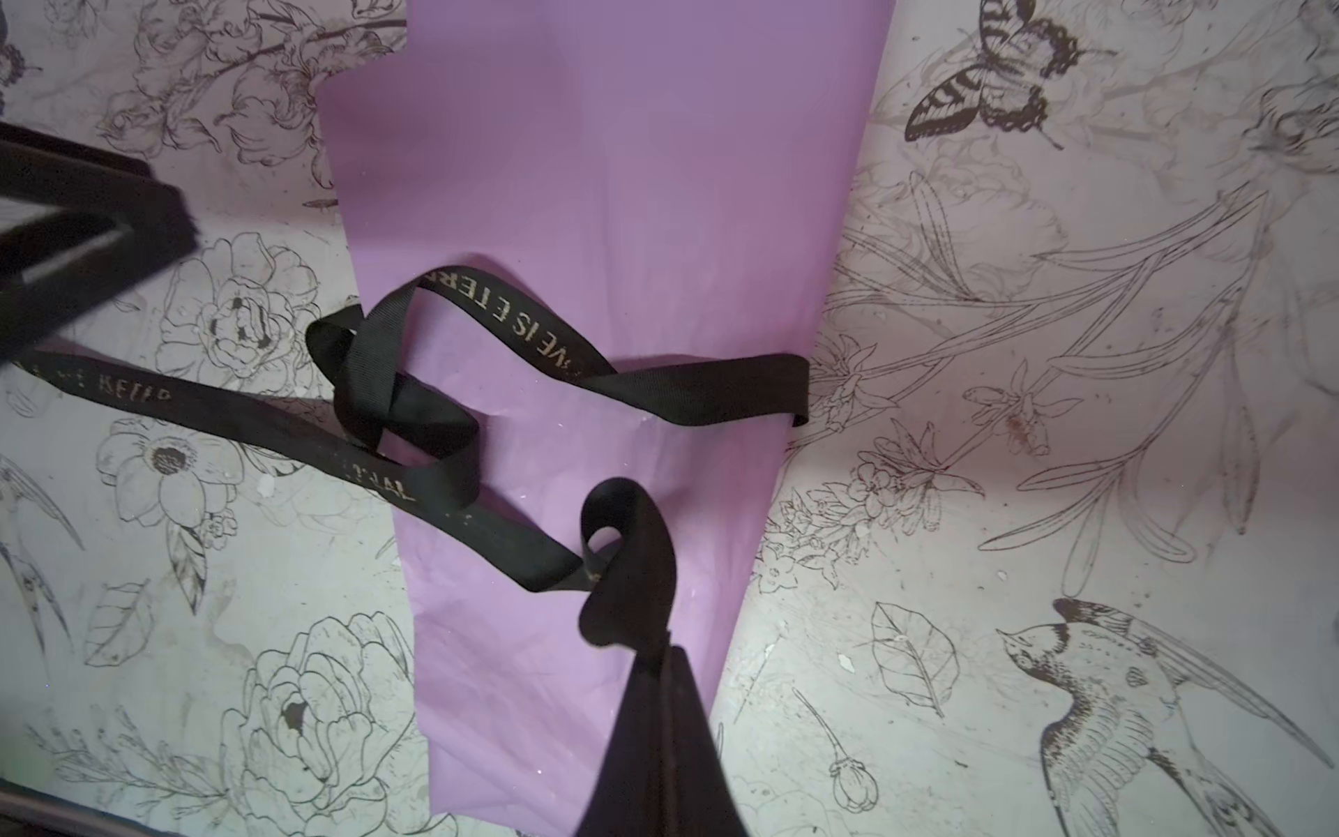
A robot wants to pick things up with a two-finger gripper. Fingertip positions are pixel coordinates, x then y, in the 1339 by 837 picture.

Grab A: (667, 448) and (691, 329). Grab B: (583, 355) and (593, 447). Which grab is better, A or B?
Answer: A

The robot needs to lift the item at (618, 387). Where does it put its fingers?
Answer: [[659, 448], [660, 337]]

